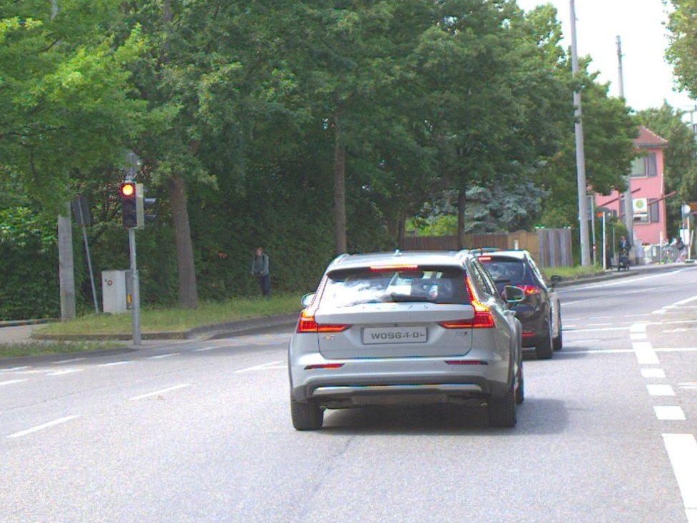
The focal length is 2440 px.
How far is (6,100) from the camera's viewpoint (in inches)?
1859

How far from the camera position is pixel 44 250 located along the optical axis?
6253 cm

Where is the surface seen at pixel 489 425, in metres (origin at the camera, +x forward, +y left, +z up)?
(20.63, -1.18, -1.38)

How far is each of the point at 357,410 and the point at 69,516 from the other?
6.42 meters

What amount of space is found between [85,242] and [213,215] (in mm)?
13418

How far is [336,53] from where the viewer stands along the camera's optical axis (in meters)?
54.3

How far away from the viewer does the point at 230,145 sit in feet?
199

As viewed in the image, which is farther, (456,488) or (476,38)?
(476,38)

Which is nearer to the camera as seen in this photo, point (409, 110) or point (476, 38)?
point (476, 38)

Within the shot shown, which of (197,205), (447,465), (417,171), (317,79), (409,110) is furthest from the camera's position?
(417,171)

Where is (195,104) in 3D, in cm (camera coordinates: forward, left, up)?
(5283, 331, 337)

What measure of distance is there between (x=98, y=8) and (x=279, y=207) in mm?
27363

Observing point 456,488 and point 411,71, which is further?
point 411,71

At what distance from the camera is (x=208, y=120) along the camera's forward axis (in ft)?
173

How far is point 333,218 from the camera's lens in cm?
7555

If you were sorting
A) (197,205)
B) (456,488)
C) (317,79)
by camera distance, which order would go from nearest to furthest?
(456,488)
(197,205)
(317,79)

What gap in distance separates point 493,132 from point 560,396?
52193mm

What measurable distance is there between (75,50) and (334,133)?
28485 mm

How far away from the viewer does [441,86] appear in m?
69.1

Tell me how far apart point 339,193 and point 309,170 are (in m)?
1.52

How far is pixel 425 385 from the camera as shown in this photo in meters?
19.3

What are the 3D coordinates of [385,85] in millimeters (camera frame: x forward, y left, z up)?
(64955, -985, 4636)

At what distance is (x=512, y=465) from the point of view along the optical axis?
672 inches
